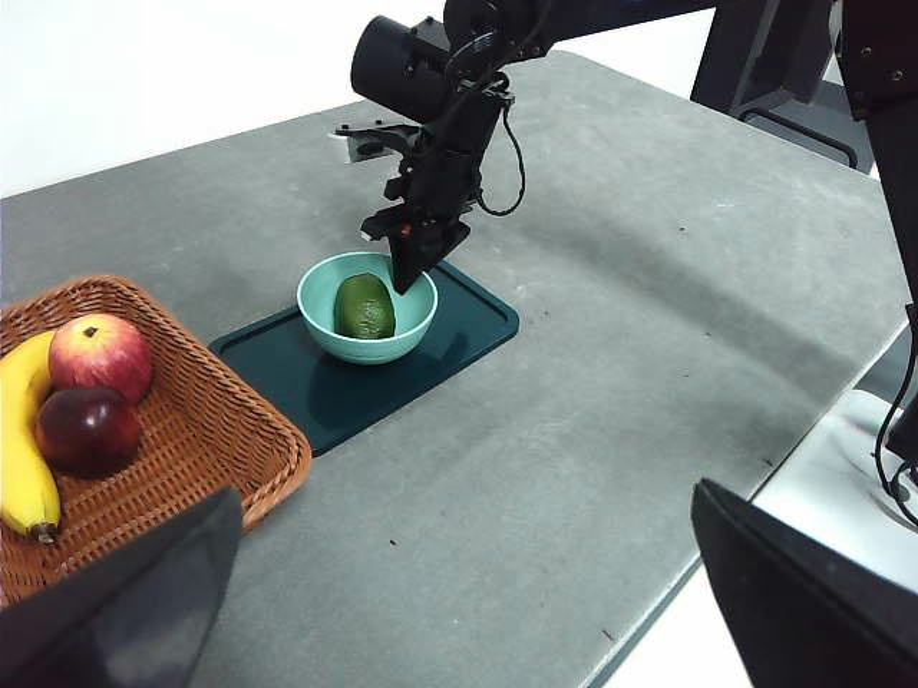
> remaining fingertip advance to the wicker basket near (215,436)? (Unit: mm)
Estimated 335 millimetres.
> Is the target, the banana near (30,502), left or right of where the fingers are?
Confirmed: left.
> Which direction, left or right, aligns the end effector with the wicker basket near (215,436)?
From what I can see, left.
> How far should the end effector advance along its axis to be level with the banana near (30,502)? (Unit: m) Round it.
Approximately 0.25 metres.
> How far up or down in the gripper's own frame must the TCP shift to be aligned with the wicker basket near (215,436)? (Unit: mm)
The gripper should go 168 millimetres down.
